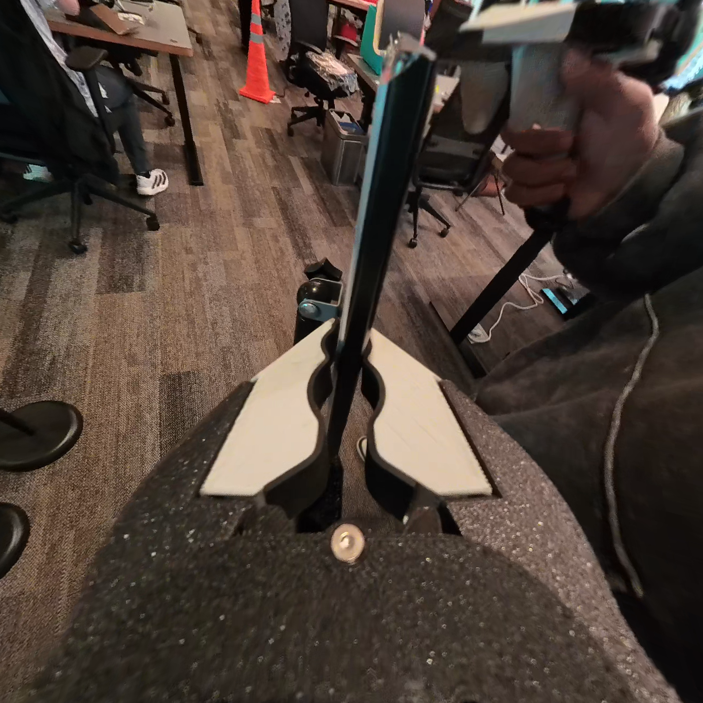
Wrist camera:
Question: At what distance from the camera does the metal bin seen at (342, 152) appear?
Answer: Close to 2.3 m.

Question: Determine whether the desk seen at (152, 34) is positioned at a distance of less than 0.64 m from the camera. Return a boolean.
Answer: False

Question: which is deeper the surface at (298, 434) or the orange cone seen at (256, 57)
Answer: Farther: the orange cone seen at (256, 57)

Question: Which is at less depth: the surface at (321, 114) or the surface at (654, 374)?
Answer: The surface at (654, 374).

Question: Looking at this photo, is the surface at (157, 503) or the surface at (472, 346) farther from where the picture was taken?
Answer: The surface at (472, 346), it's more distant.

Question: Please report the distance between the lens and the surface at (240, 236).
Answer: It's 1.8 m away.

Question: If you stretched a string from the metal bin seen at (342, 152) straight to the desk seen at (152, 34), how long would it be?
Answer: That's roughly 1.2 m.

Question: I'd like to know the distance between the orange cone seen at (256, 57) and the surface at (157, 503).
Answer: Straight line: 4.0 m.

